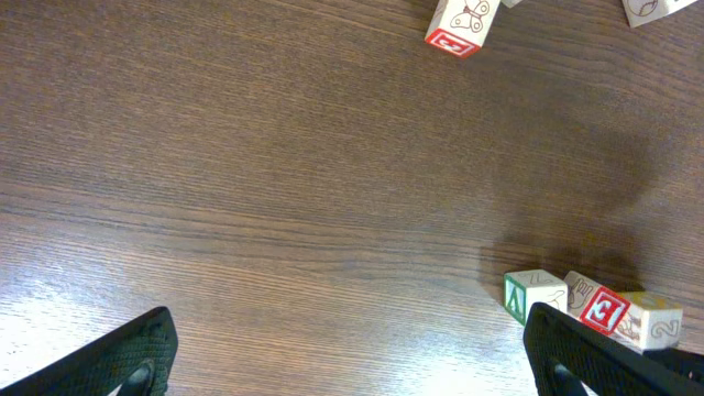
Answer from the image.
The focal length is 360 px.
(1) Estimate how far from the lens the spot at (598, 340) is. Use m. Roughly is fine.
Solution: Close to 0.07 m.
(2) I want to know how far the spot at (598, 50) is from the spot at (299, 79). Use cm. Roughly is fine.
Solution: I get 21 cm.
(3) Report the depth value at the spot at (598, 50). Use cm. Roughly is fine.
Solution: The camera is 25 cm from the spot at (598, 50).
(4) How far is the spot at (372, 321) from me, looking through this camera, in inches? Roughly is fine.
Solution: About 10 in.
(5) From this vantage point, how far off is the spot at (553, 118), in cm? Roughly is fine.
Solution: Roughly 26 cm from the viewpoint.
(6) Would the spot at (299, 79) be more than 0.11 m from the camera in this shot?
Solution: Yes.
